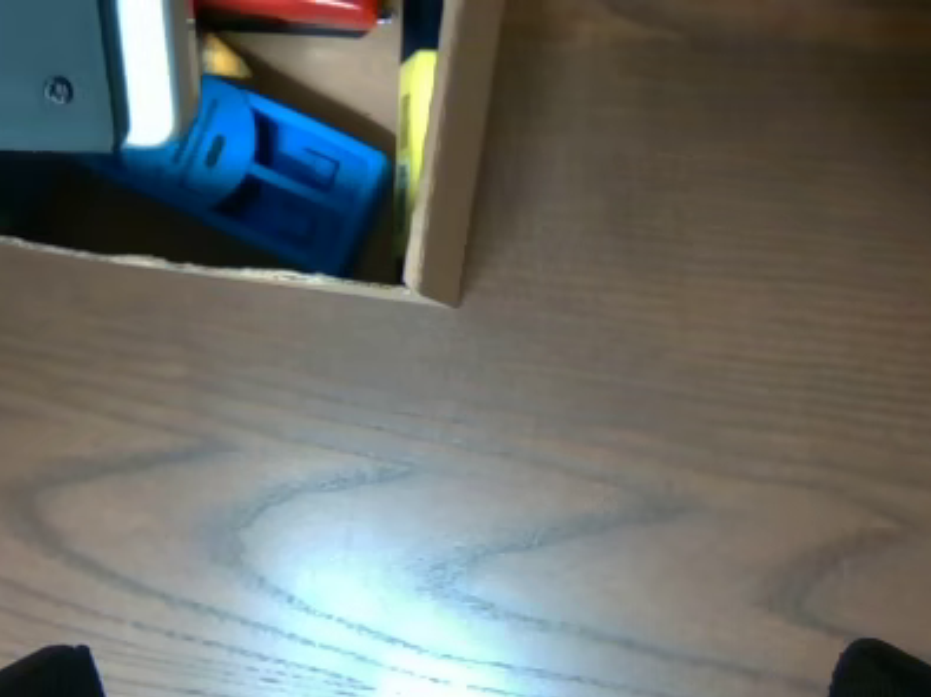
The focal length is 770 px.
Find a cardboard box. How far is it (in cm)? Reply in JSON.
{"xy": [328, 74], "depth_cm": 30.6}
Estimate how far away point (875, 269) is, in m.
0.29
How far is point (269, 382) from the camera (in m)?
0.32
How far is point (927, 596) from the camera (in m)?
0.30
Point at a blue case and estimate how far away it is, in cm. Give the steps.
Pixel: (281, 180)
Opposite edges: (213, 225), (272, 102)
Apparent span = sqrt((272 - 213)^2 + (225 - 102)^2) = 136 px
True span: about 5.1 cm
Depth = focal length * true span / apparent span = 770 * 5.1 / 136 = 28.9 cm
